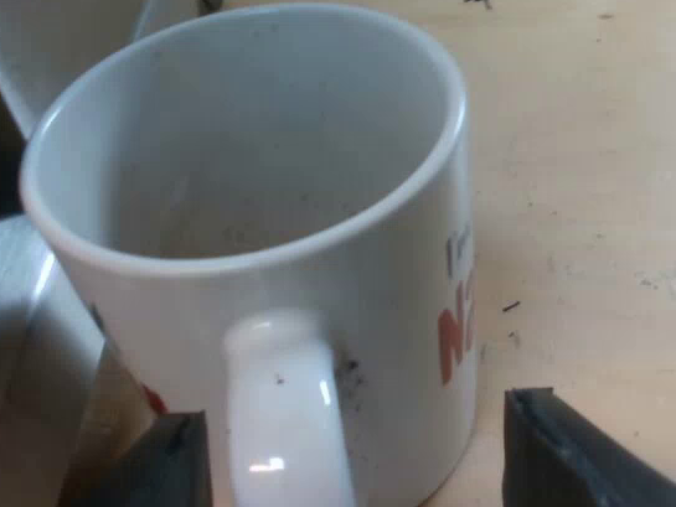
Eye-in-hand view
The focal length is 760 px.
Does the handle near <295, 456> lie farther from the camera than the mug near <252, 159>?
No
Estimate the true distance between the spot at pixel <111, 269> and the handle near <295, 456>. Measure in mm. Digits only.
42
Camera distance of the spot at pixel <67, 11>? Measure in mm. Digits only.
218
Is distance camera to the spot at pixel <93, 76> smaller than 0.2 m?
Yes
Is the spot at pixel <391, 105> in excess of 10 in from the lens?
No
